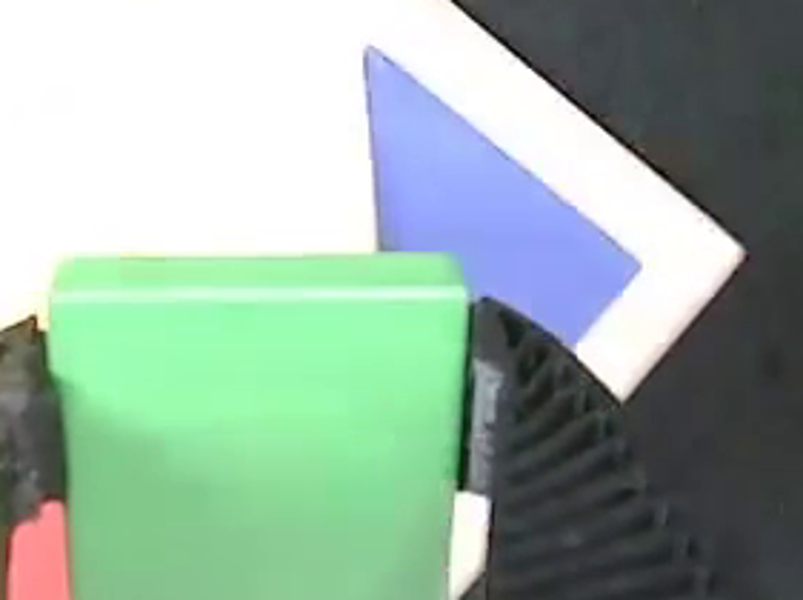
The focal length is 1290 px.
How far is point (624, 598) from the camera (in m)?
0.093
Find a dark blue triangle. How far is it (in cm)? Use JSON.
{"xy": [481, 190], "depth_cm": 17.4}
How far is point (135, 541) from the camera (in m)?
0.132
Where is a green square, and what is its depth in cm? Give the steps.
Position in the image: (258, 450)
Endpoints: (64, 442), (464, 442)
Apparent span = 464 − 64 = 400 px
Real span ≈ 4.0 cm
Distance from the camera = focal length × real span / apparent span = 1290 × 4.0 / 400 = 12.9 cm
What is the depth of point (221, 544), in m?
0.132
